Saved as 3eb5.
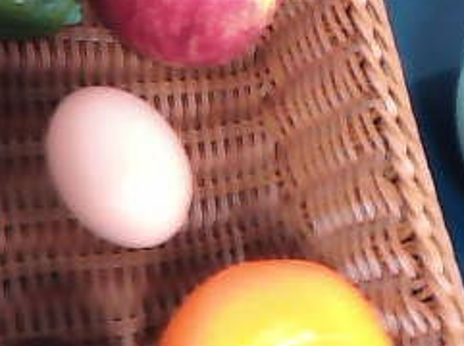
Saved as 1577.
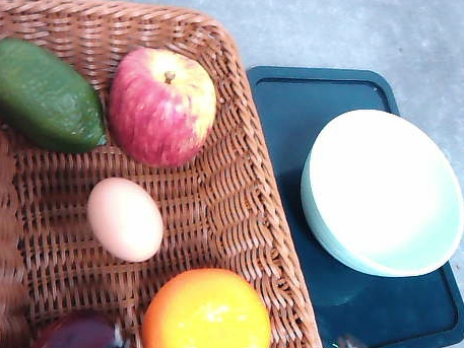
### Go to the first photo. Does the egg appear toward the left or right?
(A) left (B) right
A

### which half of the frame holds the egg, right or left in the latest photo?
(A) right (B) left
B

